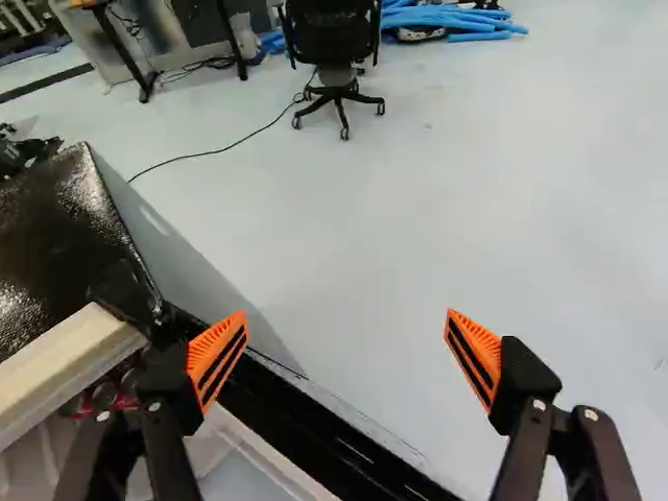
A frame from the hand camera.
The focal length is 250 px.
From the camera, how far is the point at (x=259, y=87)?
I'd say 2140 millimeters.
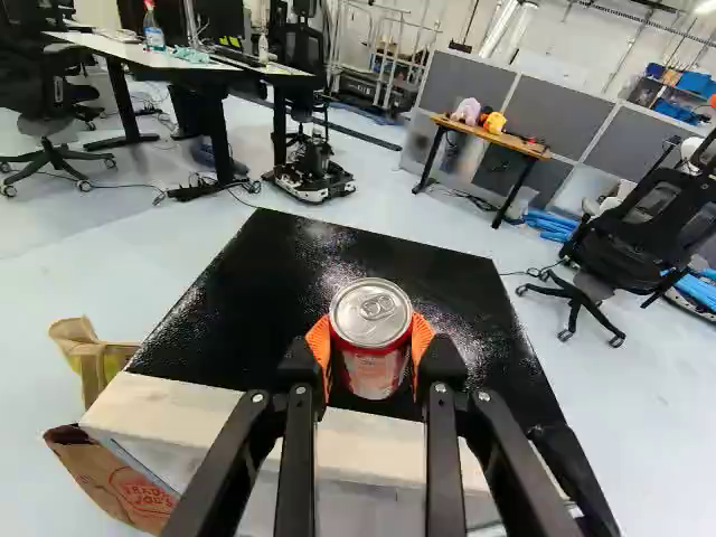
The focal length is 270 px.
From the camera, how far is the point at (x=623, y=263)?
I'd say 1430 millimeters.
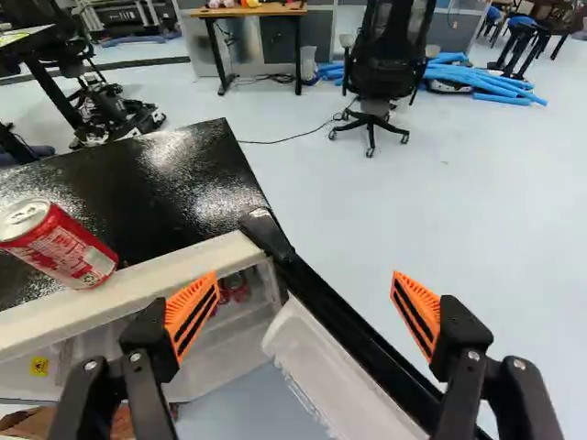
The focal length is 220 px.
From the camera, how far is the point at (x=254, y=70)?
I'd say 2677 millimeters.
